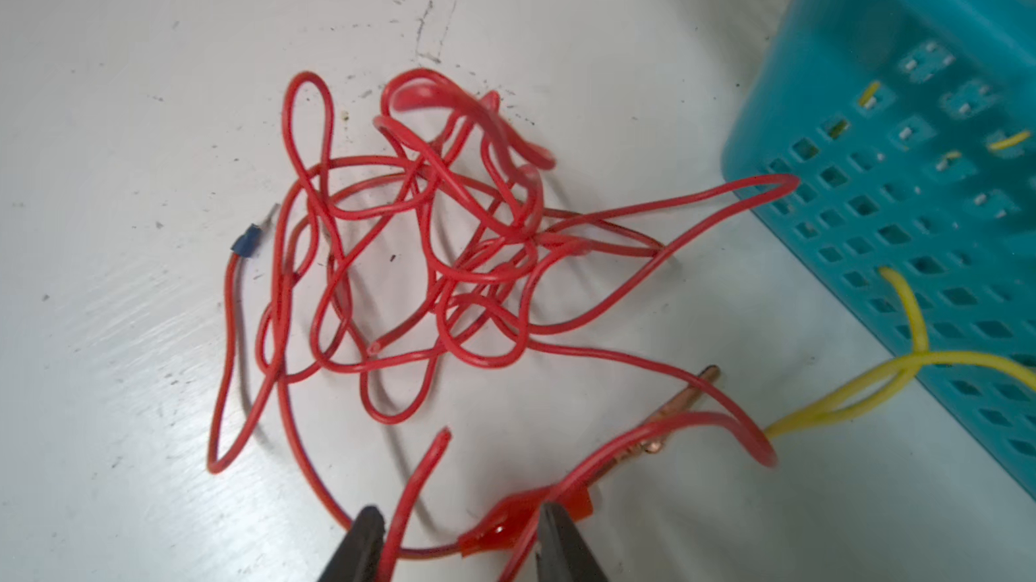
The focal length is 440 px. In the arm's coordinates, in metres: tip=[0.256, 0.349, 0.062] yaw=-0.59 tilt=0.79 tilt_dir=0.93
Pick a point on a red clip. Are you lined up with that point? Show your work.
Red clip: pixel (502, 528)
Where the gripper would land if lowered straight down: (447, 496)
Error right in the picture ≈ 0.017 m
Error up in the picture ≈ -0.008 m
Picture right, in the arm's axes = (cos(yaw), sin(yaw)) = (cos(-0.59), sin(-0.59)) = (0.831, -0.556)
Picture up, in the arm's axes = (-sin(yaw), cos(yaw)) = (0.556, 0.831)
Move = error right × picture right + error up × picture up = 0.017 × (0.831, -0.556) + (-0.008) × (0.556, 0.831) = (0.010, -0.016) m
Goal = tip + move = (0.256, 0.349) + (0.010, -0.016) = (0.266, 0.333) m
Distance to move = √(0.010² + (-0.016)²) = 0.019 m
Lined up (within 0.02 m)? 0.019 < 0.02, so yes
